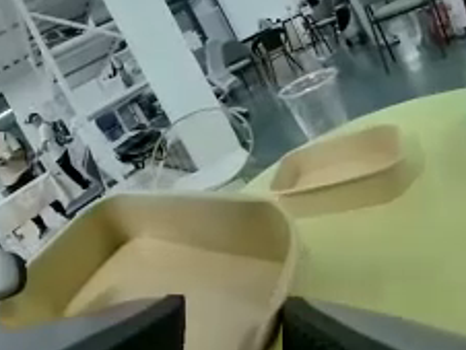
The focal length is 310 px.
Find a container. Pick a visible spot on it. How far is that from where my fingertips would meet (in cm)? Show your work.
Where the fingertips would meet: pixel (209, 291), depth ≈ 10.7 cm
Container: pixel (312, 99), depth ≈ 43.7 cm
Ahead = object depth - fingertip depth = 43.7 - 10.7 = 33.0 cm
Right of the fingertips ≈ 12.7 cm
Down from the fingertips ≈ -11.8 cm
Straight-line distance = sqrt(ahead^2 + right^2 + down^2) = sqrt(33.0^2 + 12.7^2 + (-11.8)^2) = 37.3 cm
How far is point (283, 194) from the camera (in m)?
0.358
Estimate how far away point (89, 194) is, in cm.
268.0
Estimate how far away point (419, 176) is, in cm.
32.4
